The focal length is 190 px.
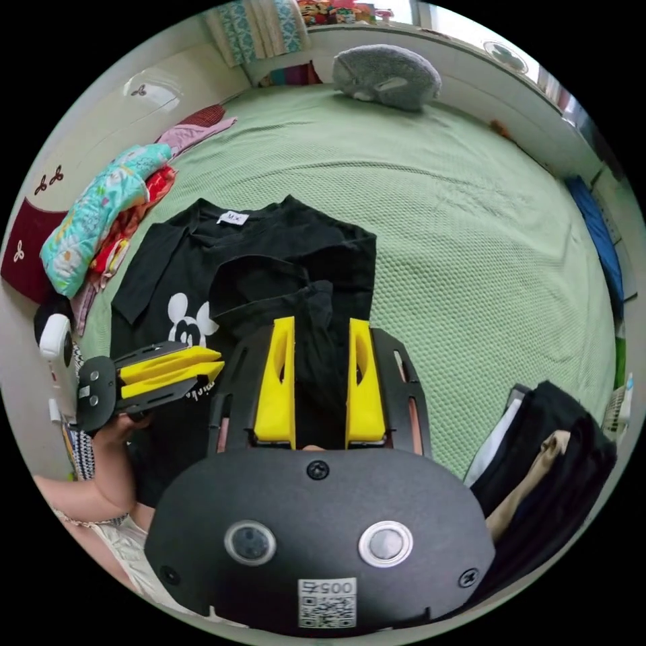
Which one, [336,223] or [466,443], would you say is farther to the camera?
[336,223]

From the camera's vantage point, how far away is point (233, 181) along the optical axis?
338 millimetres

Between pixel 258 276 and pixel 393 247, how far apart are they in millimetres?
204

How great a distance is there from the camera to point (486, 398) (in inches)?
7.62

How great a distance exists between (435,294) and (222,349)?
313 millimetres

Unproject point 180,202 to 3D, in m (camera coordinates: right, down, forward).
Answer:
(-0.408, -0.349, 0.367)

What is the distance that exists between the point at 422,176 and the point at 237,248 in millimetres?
404

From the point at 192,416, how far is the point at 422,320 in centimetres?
37.2

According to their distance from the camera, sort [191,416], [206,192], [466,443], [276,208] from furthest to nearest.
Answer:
1. [206,192]
2. [276,208]
3. [191,416]
4. [466,443]

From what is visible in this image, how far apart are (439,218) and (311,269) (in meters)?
0.24

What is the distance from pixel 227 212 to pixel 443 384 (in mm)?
468

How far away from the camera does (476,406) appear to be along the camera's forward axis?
0.636 feet

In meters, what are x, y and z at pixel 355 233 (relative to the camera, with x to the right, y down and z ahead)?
(0.046, -0.138, 0.259)

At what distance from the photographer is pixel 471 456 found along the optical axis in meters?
0.18

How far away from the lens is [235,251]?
0.27 meters

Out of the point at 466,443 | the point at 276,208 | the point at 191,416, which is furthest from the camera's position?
the point at 276,208

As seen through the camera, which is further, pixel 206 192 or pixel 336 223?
pixel 206 192

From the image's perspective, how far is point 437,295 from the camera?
0.768ft

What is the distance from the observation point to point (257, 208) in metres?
0.30

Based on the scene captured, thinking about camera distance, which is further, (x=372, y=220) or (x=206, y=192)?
(x=206, y=192)

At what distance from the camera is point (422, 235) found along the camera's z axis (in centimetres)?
25.4

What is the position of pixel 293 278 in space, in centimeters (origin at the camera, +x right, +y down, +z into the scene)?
(-4.3, -6.7, 25.4)

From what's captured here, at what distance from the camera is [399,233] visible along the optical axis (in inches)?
10.25
